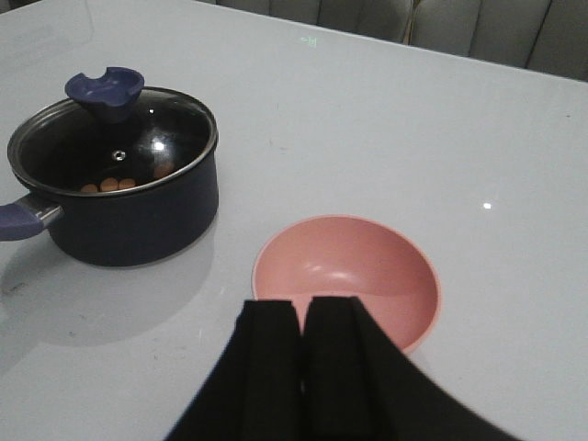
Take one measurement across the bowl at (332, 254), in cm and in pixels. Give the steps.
Actual span ≈ 13.4 cm
Edge pixels: (259, 254), (440, 299)
Span in pixels = √((440 - 259)² + (299 - 254)²) = 187 px
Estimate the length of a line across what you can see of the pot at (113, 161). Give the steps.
Actual span ≈ 16.8 cm
Edge pixels: (101, 265), (127, 69)
Span in pixels = √((127 - 101)² + (265 - 69)²) = 198 px
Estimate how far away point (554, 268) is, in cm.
42.2
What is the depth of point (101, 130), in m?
0.46
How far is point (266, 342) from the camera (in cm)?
9.3
